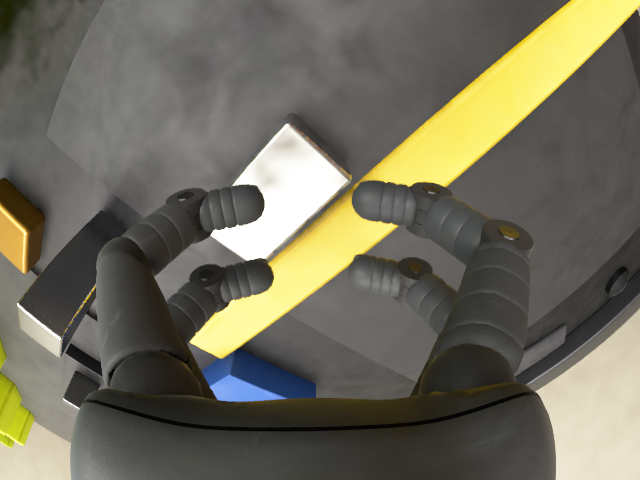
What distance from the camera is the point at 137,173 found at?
18.2 centimetres

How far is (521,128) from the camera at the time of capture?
17.0 centimetres

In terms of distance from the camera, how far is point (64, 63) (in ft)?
0.43

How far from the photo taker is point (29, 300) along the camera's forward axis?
115mm

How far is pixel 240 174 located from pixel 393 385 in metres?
0.37

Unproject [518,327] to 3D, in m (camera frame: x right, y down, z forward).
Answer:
(0.040, 0.018, 0.047)

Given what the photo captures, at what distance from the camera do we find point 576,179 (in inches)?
7.56

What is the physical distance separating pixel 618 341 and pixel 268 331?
3309 mm

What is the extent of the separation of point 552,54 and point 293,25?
18.5 centimetres

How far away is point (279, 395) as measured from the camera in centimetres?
30.6

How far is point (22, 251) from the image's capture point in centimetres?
18.5

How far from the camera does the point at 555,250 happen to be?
238mm

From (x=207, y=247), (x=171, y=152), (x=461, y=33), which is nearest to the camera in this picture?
(x=461, y=33)

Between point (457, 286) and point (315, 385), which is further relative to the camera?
point (315, 385)

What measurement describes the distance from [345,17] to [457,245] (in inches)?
5.63

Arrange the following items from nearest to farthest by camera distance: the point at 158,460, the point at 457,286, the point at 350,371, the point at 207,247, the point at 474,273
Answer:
the point at 158,460 → the point at 474,273 → the point at 207,247 → the point at 457,286 → the point at 350,371

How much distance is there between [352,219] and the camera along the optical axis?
0.21 m

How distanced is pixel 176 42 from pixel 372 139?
0.14 m

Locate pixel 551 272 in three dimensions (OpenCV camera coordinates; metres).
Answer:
(0.264, 0.037, 0.257)

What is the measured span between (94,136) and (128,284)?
18.4cm

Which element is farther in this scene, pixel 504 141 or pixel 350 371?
pixel 350 371

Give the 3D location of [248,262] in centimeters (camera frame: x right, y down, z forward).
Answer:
(-3.2, 1.0, 12.7)

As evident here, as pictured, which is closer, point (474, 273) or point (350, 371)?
point (474, 273)
